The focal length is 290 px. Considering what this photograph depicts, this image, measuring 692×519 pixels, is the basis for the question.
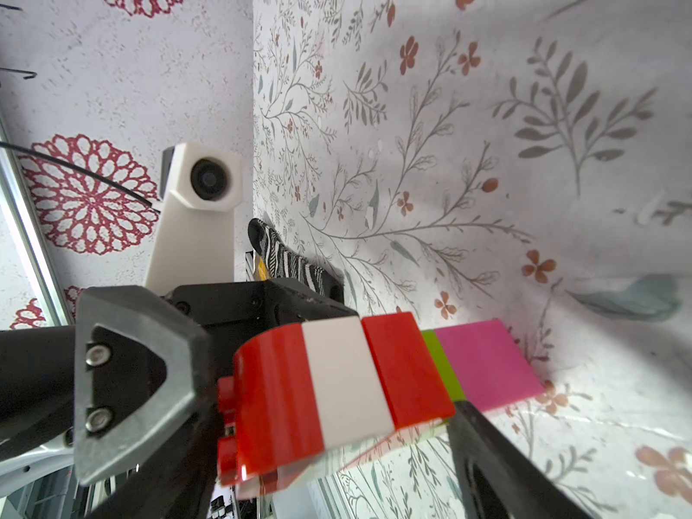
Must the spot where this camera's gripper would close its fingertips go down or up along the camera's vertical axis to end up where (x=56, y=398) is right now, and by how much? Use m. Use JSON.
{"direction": "down", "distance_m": 0.018}

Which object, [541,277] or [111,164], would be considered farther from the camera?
[111,164]

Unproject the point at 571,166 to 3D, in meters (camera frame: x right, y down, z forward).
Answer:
(0.082, -0.031, 0.107)

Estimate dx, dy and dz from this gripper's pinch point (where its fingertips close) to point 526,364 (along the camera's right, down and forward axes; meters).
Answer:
(0.080, -0.007, 0.031)

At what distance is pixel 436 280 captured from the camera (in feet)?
0.560

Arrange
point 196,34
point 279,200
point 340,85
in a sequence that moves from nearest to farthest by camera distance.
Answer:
point 340,85, point 279,200, point 196,34

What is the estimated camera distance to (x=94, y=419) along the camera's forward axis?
92 mm

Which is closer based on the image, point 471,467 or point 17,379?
point 471,467

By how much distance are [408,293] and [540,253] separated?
85 millimetres

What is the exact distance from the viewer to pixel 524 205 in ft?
0.405

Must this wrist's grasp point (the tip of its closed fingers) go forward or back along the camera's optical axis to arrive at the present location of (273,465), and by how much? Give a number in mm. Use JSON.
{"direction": "back", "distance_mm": 26}

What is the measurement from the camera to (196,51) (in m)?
0.482

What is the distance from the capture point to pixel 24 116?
419 millimetres

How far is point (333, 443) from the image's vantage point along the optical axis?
77mm

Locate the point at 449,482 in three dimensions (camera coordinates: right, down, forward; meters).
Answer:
(0.062, 0.126, 0.180)

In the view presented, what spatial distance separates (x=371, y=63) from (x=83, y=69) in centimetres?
50.4

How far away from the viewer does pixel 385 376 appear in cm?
9.1

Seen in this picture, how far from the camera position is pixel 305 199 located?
0.330 meters

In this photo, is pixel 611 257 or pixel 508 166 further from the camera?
pixel 508 166

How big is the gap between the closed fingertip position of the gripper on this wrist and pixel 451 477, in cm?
12.8

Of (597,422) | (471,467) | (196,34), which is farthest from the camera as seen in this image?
(196,34)

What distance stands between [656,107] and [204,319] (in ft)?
0.606

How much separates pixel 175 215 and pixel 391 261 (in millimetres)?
135

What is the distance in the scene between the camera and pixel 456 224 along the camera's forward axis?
154 mm

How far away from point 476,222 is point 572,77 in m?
0.061

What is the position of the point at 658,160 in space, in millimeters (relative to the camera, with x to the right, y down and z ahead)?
(92, -28, 89)

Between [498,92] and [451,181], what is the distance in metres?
0.041
